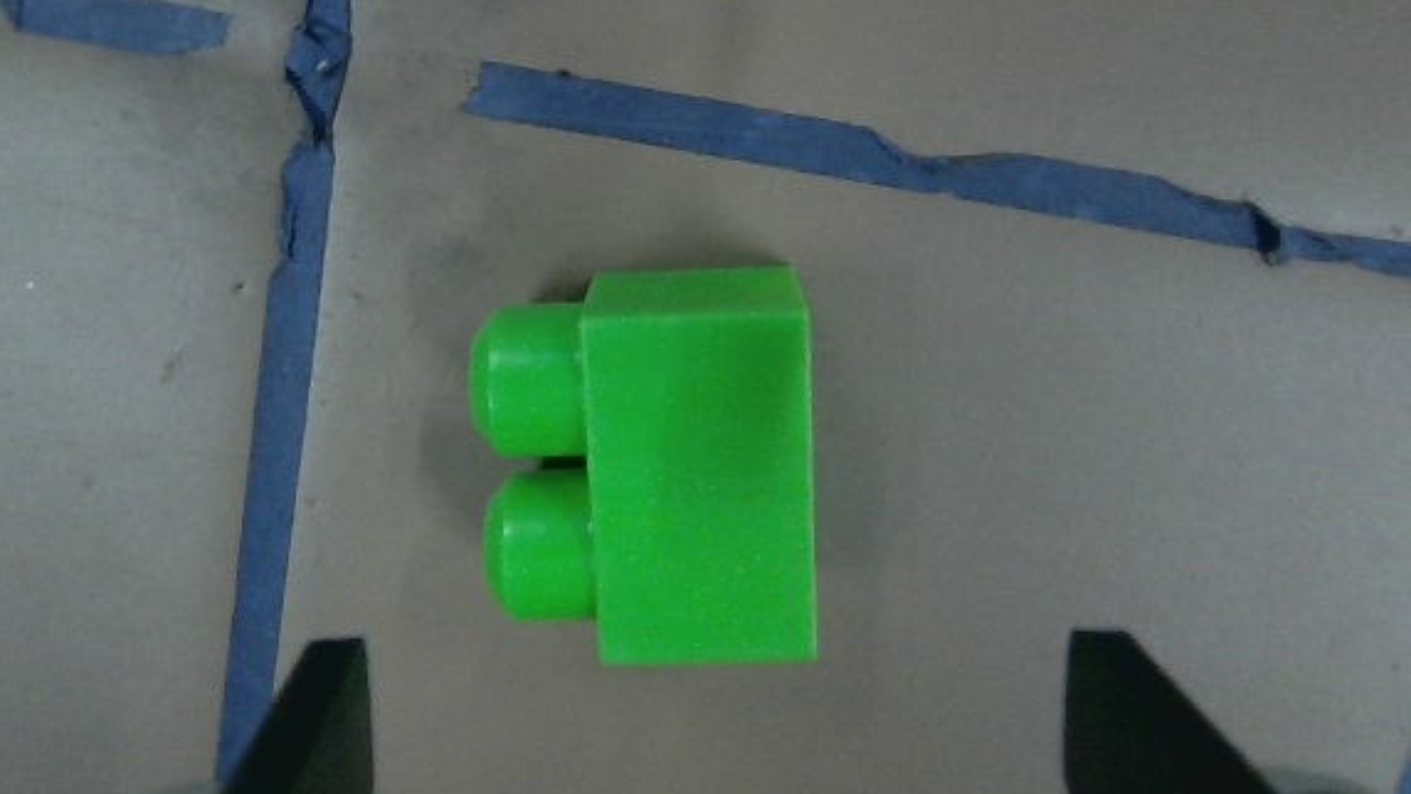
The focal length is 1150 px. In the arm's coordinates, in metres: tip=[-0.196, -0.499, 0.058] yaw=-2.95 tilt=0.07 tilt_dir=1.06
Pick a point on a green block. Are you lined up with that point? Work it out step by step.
Green block: pixel (667, 538)
Spot straight below the gripper: (705, 560)
Error right in the picture ~ -0.006 m
Error up in the picture ~ 0.003 m
Picture right, in the arm's axes = (cos(yaw), sin(yaw)) = (cos(-2.95), sin(-2.95)) = (-0.982, -0.190)
Picture up, in the arm's axes = (-sin(yaw), cos(yaw)) = (0.190, -0.982)
Move = error right * picture right + error up * picture up = -0.006 * (-0.982, -0.190) + 0.003 * (0.190, -0.982) = (0.006, -0.002) m
New position = tip + move = (-0.196, -0.499) + (0.006, -0.002) = (-0.190, -0.501) m
Distance to move = sqrt(0.006**2 + (-0.002)**2) = 0.006 m
Lined up (within 0.02 m)? 0.006 < 0.02, so yes
